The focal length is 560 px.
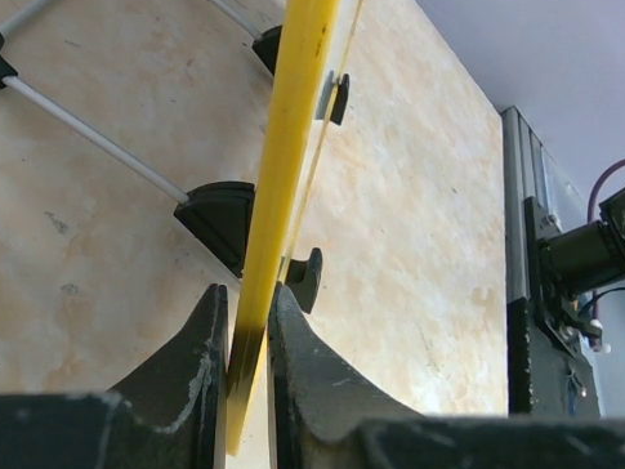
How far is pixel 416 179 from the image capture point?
0.47 m

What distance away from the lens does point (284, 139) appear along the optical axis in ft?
0.28

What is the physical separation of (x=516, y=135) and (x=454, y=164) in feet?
0.84

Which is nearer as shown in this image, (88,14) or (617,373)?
(88,14)

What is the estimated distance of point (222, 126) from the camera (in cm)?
29.5

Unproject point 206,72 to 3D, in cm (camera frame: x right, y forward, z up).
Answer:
(-5.9, 30.4, 9.0)

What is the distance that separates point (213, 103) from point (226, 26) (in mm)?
73

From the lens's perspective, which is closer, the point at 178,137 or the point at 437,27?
the point at 178,137

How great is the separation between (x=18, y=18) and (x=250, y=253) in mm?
183

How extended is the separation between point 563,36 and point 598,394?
463 mm

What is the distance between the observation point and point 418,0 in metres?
0.77

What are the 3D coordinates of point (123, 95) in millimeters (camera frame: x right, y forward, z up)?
(-88, 247, 64)

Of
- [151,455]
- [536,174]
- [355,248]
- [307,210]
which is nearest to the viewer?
[151,455]

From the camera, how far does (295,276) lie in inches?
9.58

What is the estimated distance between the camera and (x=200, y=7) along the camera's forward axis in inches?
12.87

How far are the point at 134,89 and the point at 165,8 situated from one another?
0.07m

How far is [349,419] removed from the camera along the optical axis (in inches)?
2.89

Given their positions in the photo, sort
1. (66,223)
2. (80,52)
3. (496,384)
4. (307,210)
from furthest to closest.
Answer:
(496,384) → (307,210) → (80,52) → (66,223)

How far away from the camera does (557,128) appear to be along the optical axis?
843mm

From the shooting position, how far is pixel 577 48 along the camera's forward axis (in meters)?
0.77

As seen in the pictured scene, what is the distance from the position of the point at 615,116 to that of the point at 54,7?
0.79 meters

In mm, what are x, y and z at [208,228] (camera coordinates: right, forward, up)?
(-44, 229, 2)

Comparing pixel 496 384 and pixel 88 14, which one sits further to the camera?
pixel 496 384
